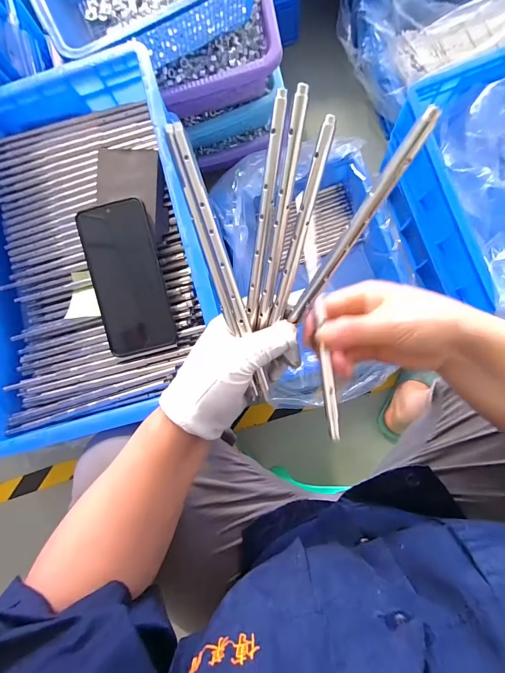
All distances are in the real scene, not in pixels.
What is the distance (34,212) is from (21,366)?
192mm

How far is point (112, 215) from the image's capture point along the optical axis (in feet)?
1.121

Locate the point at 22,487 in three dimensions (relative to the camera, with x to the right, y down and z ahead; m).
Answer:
(-0.562, 0.370, 0.778)

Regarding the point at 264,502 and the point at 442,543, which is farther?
the point at 264,502

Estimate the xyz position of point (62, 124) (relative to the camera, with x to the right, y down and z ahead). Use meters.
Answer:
(-0.242, -0.271, 0.406)

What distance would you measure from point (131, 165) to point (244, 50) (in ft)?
1.095

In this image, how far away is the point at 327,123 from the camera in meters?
0.197

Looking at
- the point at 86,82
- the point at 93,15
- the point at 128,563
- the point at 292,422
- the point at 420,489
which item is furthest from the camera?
the point at 292,422

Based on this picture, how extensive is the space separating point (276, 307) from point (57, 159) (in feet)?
1.236

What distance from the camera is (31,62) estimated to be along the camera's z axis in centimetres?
51.1

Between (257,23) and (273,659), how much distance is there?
0.754 metres

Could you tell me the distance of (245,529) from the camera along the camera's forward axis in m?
0.346

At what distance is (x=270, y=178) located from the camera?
211 mm

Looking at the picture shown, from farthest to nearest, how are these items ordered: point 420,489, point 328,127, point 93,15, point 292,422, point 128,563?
point 292,422, point 93,15, point 420,489, point 128,563, point 328,127

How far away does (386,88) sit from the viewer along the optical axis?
64.8 centimetres

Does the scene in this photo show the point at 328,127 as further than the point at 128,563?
No

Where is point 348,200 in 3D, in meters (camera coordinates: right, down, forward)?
(0.219, -0.310, 0.725)

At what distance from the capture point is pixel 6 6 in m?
0.492

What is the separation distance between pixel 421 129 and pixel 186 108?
571 mm

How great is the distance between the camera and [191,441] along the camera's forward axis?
243 mm

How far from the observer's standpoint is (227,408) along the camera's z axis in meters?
0.239

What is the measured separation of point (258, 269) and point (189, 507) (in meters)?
0.255

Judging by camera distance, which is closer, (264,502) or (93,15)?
(264,502)
